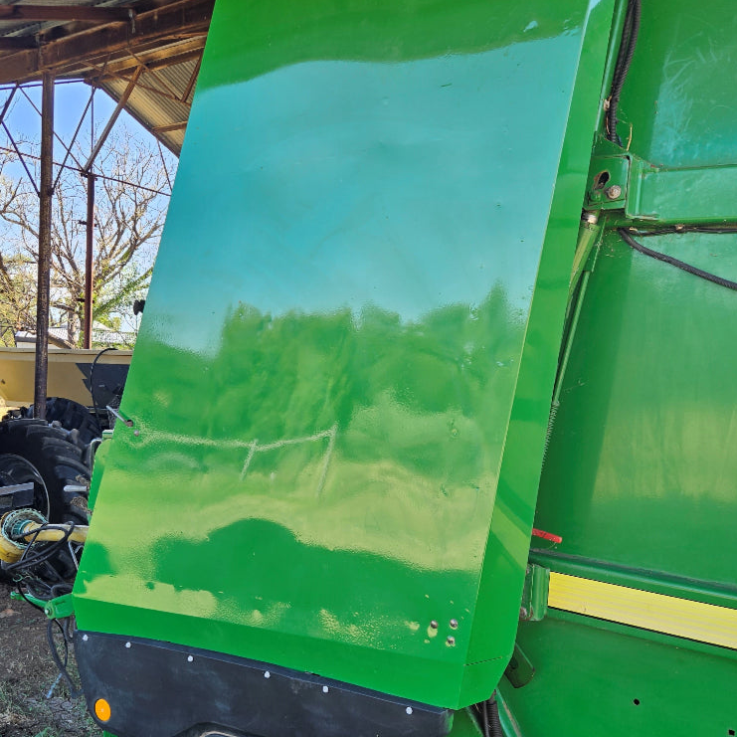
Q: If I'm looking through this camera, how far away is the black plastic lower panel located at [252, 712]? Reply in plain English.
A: The estimated depth of the black plastic lower panel located at [252, 712] from the camera is 304.9 cm.
